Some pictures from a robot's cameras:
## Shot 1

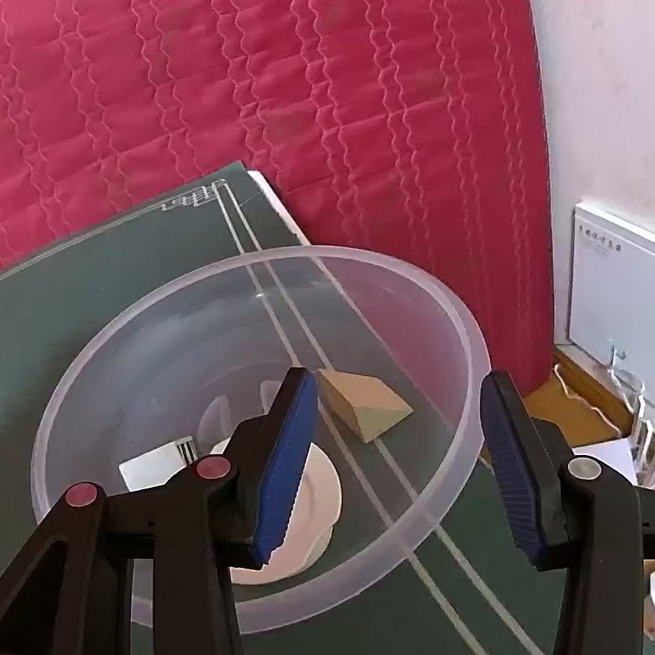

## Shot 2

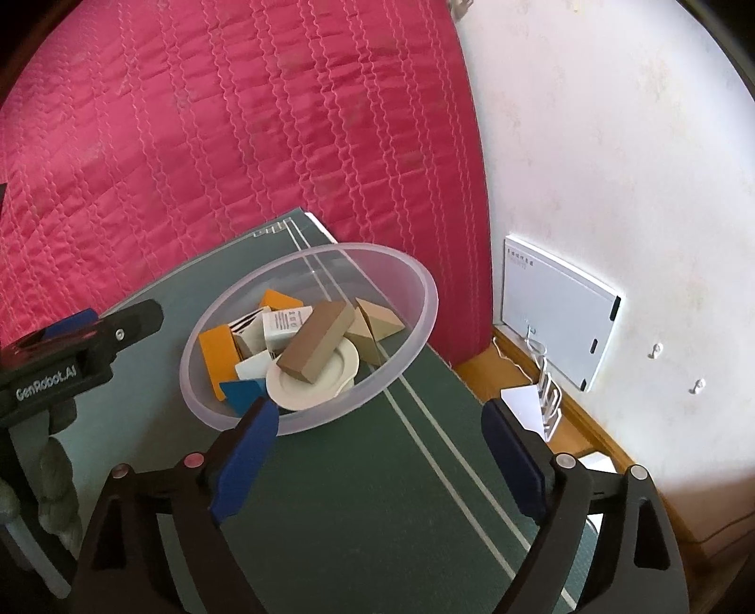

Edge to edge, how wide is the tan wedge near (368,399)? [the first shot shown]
1.3 in
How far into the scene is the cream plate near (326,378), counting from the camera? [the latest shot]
Close to 7.3 in.
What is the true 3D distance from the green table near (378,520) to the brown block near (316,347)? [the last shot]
Straight line: 4.3 in.
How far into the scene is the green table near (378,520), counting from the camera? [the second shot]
Estimated at 5.1 in.
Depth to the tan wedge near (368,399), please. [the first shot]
7.4 in.
